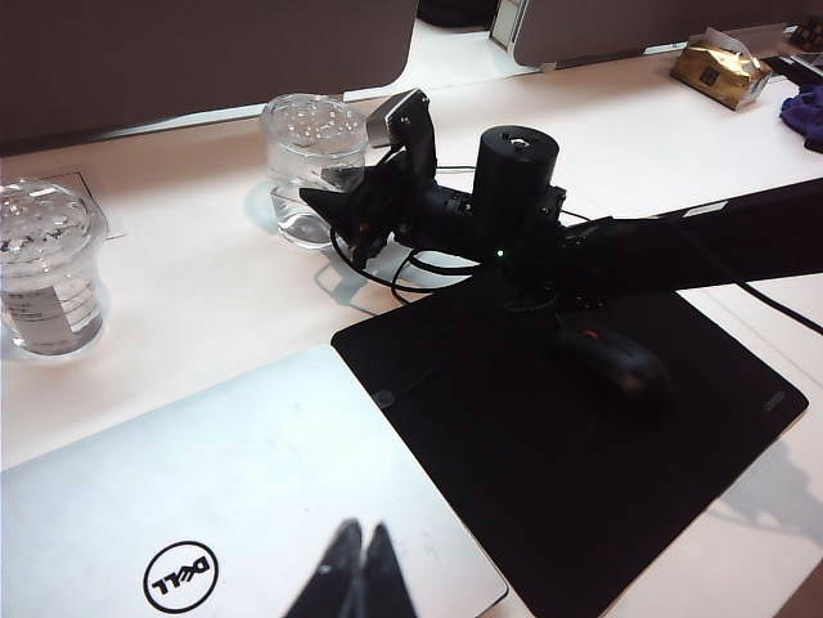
(1) In which lateral direction, left or right, does the laptop seen at (193, 515) sit relative to the gripper? Answer in JSON.
Solution: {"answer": "left"}
(2) Right or left: which way to slide the gripper toward the cup seen at (313, 169)? Answer in JSON.
Solution: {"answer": "left"}
